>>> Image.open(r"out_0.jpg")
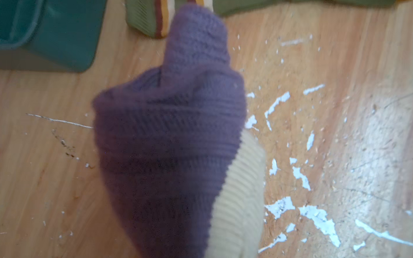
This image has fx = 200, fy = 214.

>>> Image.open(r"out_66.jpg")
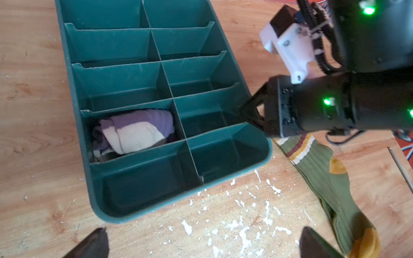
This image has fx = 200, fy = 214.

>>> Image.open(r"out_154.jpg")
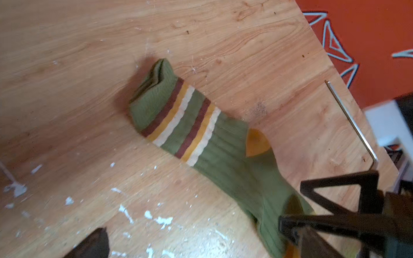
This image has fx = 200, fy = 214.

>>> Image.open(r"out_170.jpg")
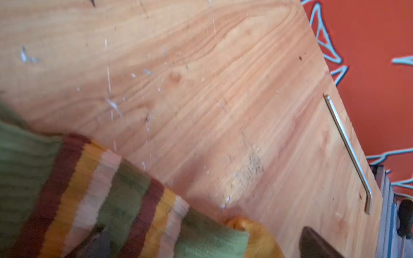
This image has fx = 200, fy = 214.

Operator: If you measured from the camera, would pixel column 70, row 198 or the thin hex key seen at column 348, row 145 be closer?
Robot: Pixel column 70, row 198.
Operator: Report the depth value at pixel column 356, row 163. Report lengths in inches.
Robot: About 12.3 inches.
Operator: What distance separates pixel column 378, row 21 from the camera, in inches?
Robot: About 12.3 inches.
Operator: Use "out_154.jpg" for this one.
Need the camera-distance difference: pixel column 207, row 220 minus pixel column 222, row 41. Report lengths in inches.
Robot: About -2.9 inches.
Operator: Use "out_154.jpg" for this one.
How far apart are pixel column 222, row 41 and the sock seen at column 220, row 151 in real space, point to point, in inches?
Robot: About 6.8 inches.
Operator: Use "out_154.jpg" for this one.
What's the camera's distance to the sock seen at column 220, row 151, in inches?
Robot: About 10.1 inches.
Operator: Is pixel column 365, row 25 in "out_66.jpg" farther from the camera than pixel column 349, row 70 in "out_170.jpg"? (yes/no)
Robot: No.
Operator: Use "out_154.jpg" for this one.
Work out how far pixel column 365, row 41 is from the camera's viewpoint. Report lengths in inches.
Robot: About 17.1 inches.
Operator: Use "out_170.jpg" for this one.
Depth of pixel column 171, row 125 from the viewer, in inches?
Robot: About 5.2 inches.
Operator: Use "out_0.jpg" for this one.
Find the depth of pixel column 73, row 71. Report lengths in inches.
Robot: About 10.3 inches.
